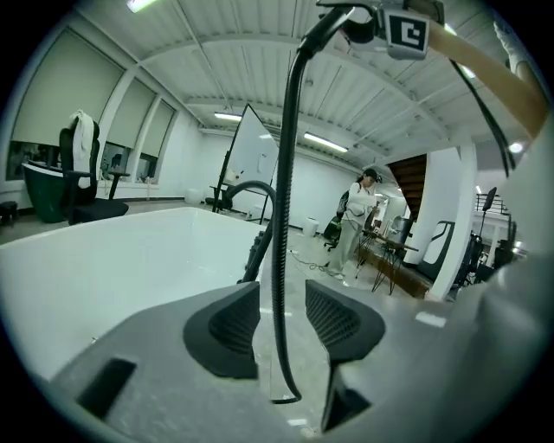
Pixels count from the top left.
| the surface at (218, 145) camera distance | 3.9 m |
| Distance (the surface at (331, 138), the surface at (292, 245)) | 3.0 m |
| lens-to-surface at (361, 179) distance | 1.6 m |
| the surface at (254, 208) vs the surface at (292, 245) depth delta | 1.2 m |
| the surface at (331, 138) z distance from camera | 3.1 m |
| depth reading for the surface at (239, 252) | 1.0 m |
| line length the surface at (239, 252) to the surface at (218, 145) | 4.4 m |
